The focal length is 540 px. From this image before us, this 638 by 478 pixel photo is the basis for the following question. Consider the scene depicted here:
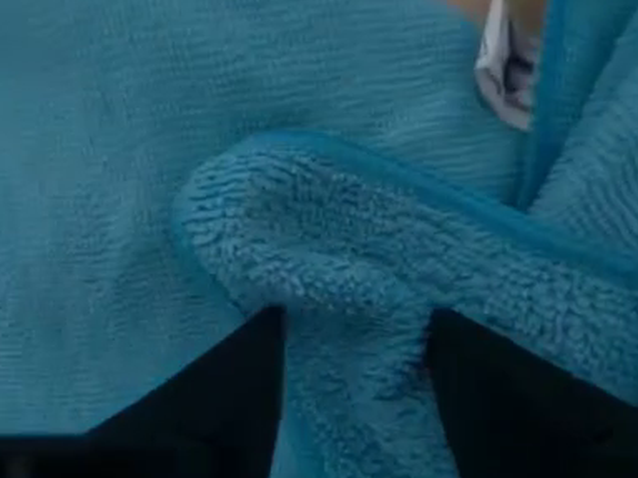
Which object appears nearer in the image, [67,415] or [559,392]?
[559,392]

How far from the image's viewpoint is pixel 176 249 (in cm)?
11.2

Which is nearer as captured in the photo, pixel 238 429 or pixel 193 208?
pixel 238 429

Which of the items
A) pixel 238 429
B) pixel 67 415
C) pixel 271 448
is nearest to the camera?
pixel 238 429

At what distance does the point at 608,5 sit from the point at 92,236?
11.2 centimetres

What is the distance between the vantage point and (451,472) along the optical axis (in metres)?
0.105

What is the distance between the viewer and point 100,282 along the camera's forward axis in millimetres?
113

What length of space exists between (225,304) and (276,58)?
5.1 centimetres

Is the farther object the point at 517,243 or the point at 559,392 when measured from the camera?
the point at 517,243

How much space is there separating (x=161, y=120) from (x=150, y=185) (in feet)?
0.044

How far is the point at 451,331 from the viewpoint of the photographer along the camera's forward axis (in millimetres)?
94

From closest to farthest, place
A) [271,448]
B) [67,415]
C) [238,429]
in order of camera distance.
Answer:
[238,429] < [271,448] < [67,415]

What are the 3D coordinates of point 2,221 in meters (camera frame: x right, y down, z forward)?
(-0.067, -0.004, 0.113)

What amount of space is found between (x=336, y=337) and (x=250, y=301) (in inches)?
0.74

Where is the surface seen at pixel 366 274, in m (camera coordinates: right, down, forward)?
(0.009, 0.007, 0.107)

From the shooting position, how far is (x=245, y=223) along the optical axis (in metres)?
0.106

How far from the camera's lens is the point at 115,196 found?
0.363 ft

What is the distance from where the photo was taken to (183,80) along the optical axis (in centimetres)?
10.6

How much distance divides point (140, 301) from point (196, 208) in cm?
2.5

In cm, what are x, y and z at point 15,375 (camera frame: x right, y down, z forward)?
(-6.7, 3.0, 11.8)

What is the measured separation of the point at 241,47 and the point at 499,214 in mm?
58

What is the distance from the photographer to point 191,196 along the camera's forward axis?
0.348 ft

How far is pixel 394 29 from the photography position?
10.6 cm
